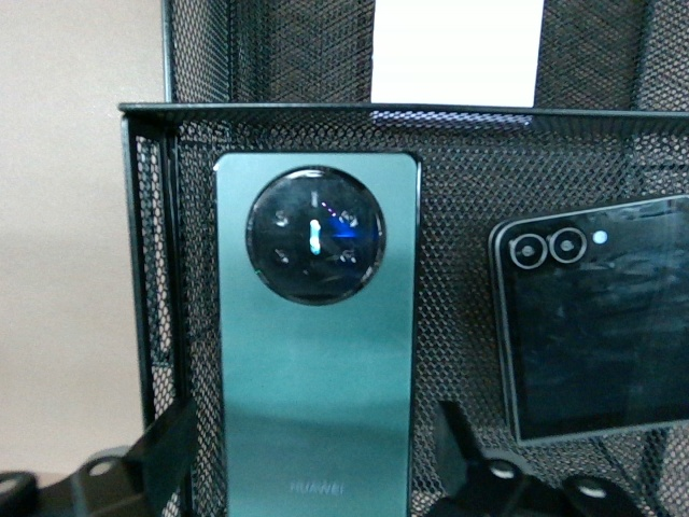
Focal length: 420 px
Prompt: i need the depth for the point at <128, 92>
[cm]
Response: The point at <128, 92> lies at roughly 27.4 centimetres from the camera.

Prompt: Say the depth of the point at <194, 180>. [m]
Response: The range from the camera to the point at <194, 180> is 0.159 metres.

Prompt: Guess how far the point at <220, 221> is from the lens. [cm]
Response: The distance from the camera to the point at <220, 221> is 14.2 centimetres.

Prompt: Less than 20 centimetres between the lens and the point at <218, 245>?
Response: yes

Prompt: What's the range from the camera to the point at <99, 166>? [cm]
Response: Relative to the camera, the point at <99, 166> sits at a depth of 28.2 centimetres.

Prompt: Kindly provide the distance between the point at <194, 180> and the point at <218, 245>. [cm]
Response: Measured point to point, the point at <194, 180> and the point at <218, 245> are 3.3 centimetres apart.

